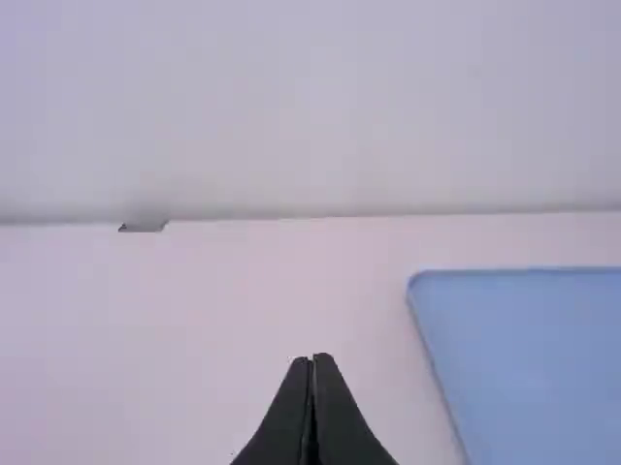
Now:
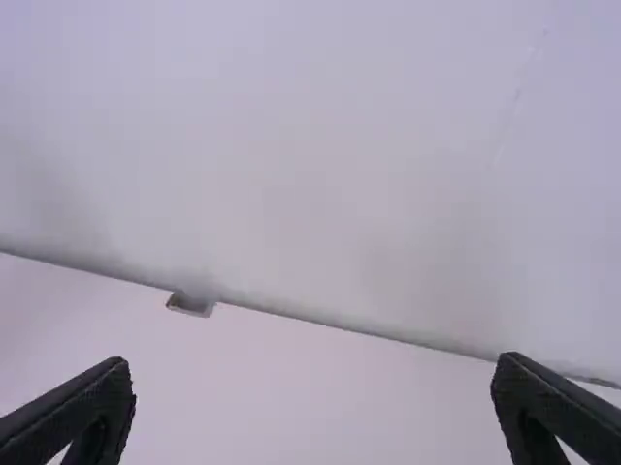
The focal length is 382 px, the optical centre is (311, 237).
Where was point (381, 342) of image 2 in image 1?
[323, 218]
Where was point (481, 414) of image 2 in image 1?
[419, 241]
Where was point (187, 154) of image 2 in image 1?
[116, 62]
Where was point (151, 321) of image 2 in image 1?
[104, 239]
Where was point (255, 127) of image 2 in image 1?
[171, 19]
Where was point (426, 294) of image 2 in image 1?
[349, 158]
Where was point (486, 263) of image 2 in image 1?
[387, 111]
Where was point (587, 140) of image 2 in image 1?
out of view
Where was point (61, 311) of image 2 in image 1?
[9, 247]
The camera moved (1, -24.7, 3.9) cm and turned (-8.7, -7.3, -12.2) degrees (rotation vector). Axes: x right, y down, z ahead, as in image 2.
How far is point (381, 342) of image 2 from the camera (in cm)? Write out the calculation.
In image 1: (323, 218)
Lens distortion: small
With the camera's turn undone = (323, 218) rotated by (8.7, 7.3, 12.2) degrees = (383, 167)
Parallax in y = 167 - 342 = -175 px
Pixels from centre = 167 - 237 = -70 px
Depth = (focal length · move down - pixels from centre · move ahead) / parallax = (382 · (-24.7) - (-70) · 3.9) / (-175) = (-9435.4 - (-273)) / (-175) = -9162.4 / (-175) = 52.4 cm
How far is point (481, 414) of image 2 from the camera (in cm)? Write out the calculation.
In image 1: (419, 241)
Lens distortion: small
With the camera's turn undone = (419, 241) rotated by (8.7, 7.3, 12.2) degrees = (477, 211)
Parallax in y = 211 - 414 = -203 px
Pixels from centre = 211 - 237 = -26 px
Depth = (focal length · move down - pixels from centre · move ahead) / parallax = (382 · (-24.7) - (-26) · 3.9) / (-203) = (-9435.4 - (-101.4)) / (-203) = -9334 / (-203) = 46.0 cm
